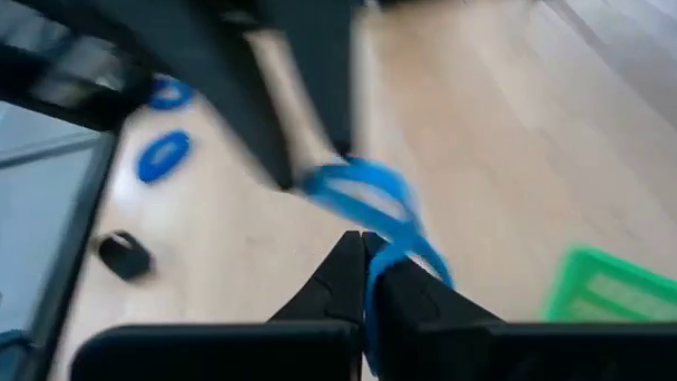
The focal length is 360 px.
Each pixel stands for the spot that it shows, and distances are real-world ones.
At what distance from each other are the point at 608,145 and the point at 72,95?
330 mm

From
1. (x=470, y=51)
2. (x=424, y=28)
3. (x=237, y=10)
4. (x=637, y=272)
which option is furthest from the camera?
(x=424, y=28)

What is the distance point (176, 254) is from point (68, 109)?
0.174 m

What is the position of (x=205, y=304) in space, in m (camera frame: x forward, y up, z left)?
(0.252, -0.080, 0.094)

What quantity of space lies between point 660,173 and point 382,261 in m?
0.271

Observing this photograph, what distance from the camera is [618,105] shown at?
290mm

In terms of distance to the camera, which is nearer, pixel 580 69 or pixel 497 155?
pixel 497 155

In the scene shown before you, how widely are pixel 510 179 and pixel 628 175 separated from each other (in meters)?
0.077

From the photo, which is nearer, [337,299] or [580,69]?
[337,299]

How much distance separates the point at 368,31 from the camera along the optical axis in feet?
1.337

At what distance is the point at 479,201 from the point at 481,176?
2.2 centimetres

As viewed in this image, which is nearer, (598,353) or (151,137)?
(598,353)

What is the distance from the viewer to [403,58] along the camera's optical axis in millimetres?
370

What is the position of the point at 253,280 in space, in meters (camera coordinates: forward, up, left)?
(0.256, -0.064, 0.061)

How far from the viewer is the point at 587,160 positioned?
0.267m

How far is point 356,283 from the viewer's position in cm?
7.1

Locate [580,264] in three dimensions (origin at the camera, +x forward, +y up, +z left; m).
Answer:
(0.175, -0.035, -0.116)

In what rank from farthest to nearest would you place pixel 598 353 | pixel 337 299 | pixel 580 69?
pixel 580 69 → pixel 337 299 → pixel 598 353

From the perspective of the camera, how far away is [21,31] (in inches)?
4.37

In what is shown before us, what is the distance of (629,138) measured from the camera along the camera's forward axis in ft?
0.890

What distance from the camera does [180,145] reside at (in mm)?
340

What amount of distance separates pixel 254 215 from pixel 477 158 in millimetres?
181

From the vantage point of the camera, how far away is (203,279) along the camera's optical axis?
0.264 metres
